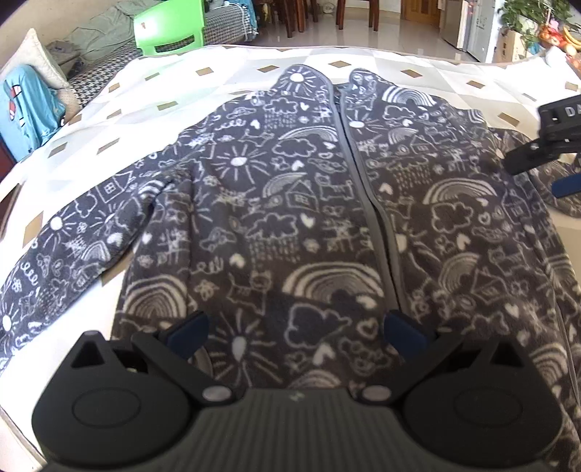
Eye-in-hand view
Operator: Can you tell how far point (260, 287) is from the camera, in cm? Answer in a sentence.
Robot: Point (260, 287) has a depth from the camera of 17.1 cm.
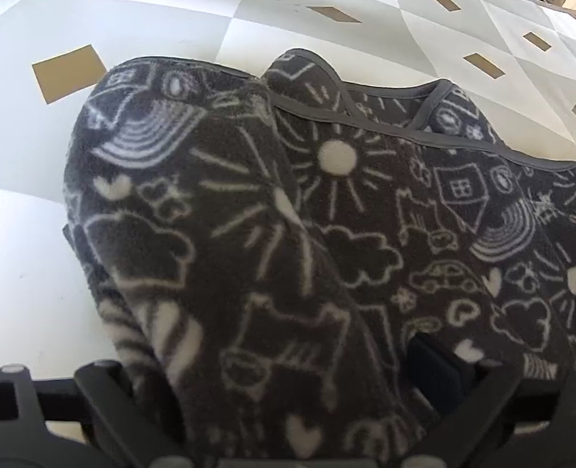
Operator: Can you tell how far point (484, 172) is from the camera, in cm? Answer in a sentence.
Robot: Point (484, 172) has a depth from the camera of 19.4 cm.
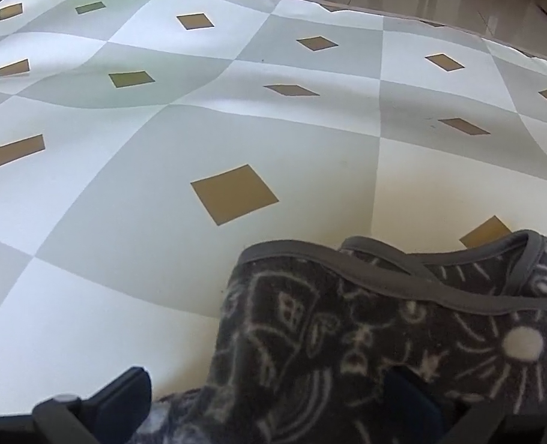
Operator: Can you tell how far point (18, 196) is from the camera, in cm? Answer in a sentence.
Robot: Point (18, 196) has a depth from the camera of 24.6 cm.
